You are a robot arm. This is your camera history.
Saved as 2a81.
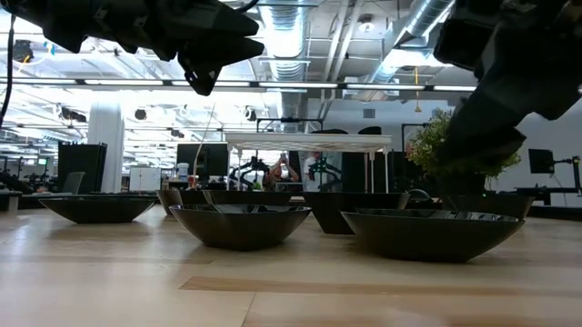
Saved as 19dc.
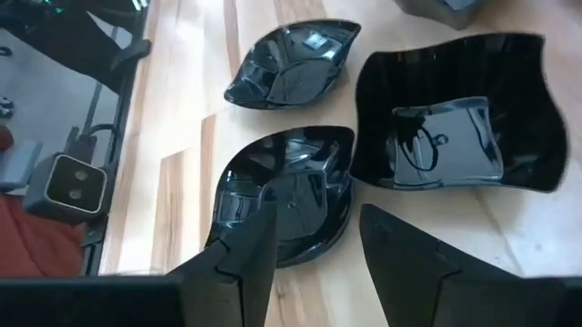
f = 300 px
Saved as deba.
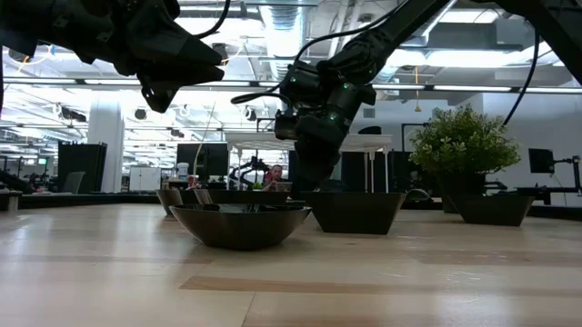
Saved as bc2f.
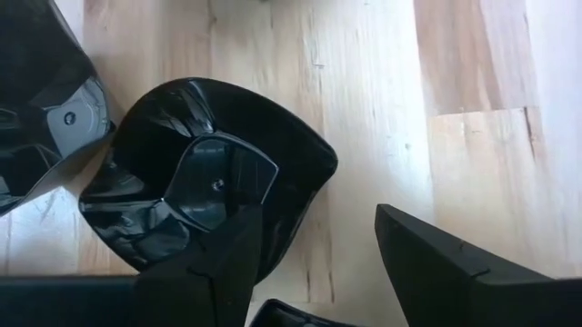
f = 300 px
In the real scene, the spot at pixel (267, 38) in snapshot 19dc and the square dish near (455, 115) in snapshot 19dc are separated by 5.7 inches, point to point.
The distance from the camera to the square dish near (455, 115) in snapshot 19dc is 6.7 inches.
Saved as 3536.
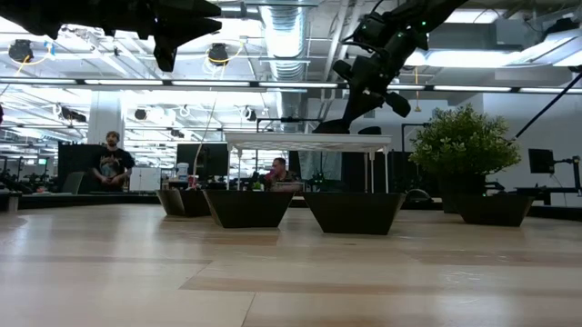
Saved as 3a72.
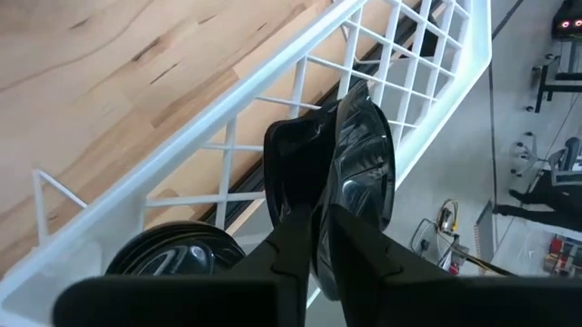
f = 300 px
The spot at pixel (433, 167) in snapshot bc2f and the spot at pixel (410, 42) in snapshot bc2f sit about 2.2 inches from each other.
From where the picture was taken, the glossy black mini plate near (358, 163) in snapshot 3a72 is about 5.0 inches away.
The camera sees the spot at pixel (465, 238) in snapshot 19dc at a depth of 5.7 inches.
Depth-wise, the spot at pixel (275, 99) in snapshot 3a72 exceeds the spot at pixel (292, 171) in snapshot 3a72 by 0.9 inches.
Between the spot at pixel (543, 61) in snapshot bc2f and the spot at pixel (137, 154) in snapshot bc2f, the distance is 6.6 inches.
